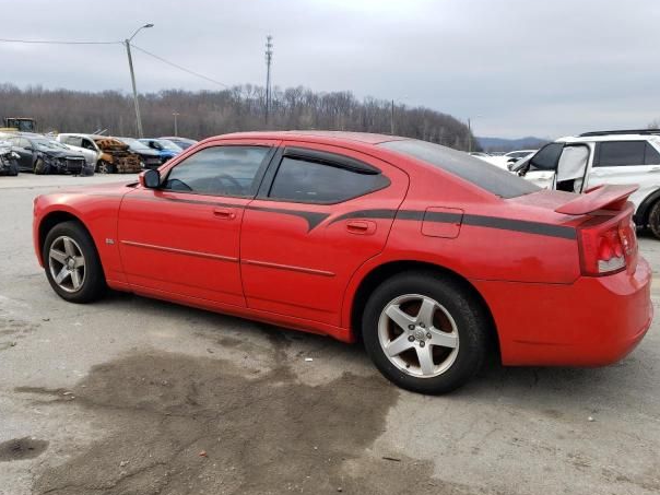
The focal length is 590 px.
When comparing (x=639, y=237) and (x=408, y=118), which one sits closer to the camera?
(x=639, y=237)

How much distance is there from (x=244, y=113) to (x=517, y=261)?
211 feet

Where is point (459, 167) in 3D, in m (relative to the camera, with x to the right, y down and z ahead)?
(0.83, -0.51, 3.78)

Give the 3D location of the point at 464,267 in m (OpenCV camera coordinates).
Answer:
(0.73, 0.11, 3.20)

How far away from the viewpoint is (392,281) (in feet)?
11.3

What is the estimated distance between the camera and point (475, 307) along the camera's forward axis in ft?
10.7

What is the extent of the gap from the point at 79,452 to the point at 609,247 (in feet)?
9.35

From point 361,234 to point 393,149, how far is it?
0.66 m

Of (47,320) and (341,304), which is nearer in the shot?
(341,304)

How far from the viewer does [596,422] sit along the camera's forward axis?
3164mm

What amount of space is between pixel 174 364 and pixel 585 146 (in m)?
8.16

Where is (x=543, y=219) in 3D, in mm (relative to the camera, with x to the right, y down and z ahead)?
(1134, -151, 3117)

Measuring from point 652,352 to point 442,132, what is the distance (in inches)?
2898

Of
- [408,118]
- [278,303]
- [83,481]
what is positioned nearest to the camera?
[83,481]

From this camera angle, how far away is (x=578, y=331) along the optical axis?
305 cm

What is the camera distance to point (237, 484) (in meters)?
2.57

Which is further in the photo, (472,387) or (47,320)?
(47,320)

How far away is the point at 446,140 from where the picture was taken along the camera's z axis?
242 feet

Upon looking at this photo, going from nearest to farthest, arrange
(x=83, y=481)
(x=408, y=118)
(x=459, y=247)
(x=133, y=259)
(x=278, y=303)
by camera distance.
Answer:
(x=83, y=481) < (x=459, y=247) < (x=278, y=303) < (x=133, y=259) < (x=408, y=118)

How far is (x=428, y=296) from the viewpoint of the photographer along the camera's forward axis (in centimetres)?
333

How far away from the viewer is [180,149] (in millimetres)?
31636

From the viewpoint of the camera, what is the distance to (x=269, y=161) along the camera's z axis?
409 centimetres

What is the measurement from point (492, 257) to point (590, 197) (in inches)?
26.6
